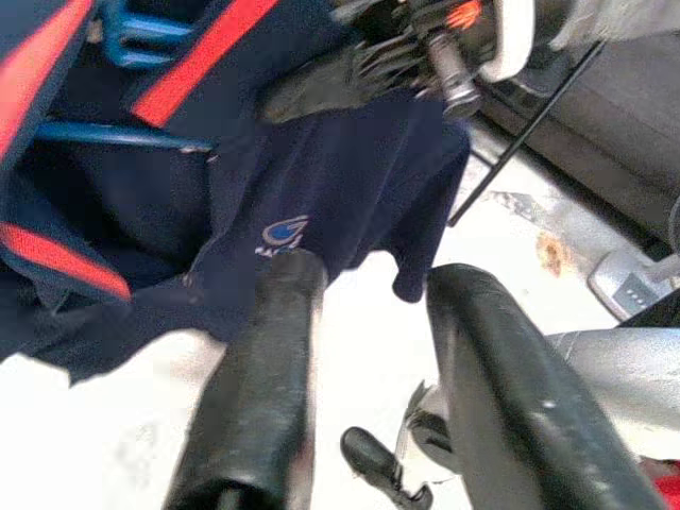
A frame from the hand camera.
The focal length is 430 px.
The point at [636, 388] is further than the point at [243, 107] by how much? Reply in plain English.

74 mm more distance.

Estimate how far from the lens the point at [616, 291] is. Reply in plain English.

The camera is 1255 mm from the point at [616, 291].

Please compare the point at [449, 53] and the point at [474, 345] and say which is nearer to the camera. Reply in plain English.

The point at [474, 345], by the look of it.

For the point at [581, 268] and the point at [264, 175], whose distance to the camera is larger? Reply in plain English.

My answer is the point at [581, 268].

